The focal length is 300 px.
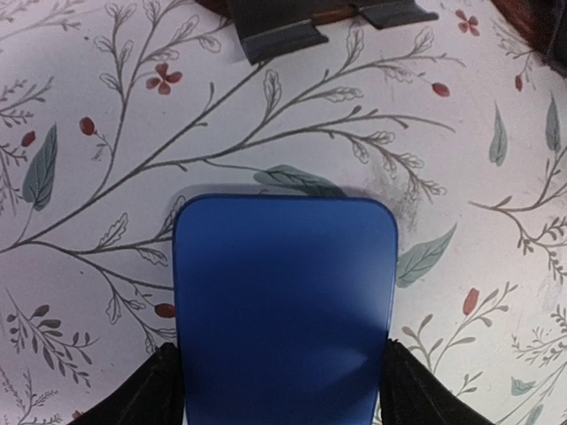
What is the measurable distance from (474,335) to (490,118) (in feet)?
0.299

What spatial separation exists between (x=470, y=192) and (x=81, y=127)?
14.7 cm

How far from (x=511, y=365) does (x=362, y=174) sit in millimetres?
125

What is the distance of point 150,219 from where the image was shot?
9.4 centimetres

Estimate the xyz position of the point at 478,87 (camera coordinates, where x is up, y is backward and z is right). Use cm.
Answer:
(5.0, -9.9, 8.1)

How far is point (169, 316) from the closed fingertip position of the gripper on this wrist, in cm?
4.1

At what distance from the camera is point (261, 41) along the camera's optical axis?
0.085 m

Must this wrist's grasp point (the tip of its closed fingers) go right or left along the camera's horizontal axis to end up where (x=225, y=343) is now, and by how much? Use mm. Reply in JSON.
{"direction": "left", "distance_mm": 18}

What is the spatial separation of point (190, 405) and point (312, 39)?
0.129 metres

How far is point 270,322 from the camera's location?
0.088 meters

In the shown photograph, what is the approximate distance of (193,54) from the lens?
0.093m

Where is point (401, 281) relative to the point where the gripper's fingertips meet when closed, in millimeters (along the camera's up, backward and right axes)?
(26, -6, 43)

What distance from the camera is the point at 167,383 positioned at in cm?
7.8

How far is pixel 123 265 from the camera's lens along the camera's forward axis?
9.4 centimetres

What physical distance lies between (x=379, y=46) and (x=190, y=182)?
0.083m

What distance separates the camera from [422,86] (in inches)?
3.85

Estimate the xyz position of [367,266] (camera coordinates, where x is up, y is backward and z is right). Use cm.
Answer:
(-1.8, -9.0, 2.7)

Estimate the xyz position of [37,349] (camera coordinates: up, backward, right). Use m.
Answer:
(-0.062, -0.092, -0.106)

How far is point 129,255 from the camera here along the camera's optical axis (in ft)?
0.308

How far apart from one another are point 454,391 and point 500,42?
0.161 metres

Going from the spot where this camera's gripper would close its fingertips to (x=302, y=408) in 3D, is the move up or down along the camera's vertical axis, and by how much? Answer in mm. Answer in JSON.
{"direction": "down", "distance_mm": 18}

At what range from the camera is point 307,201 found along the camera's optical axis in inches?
3.50
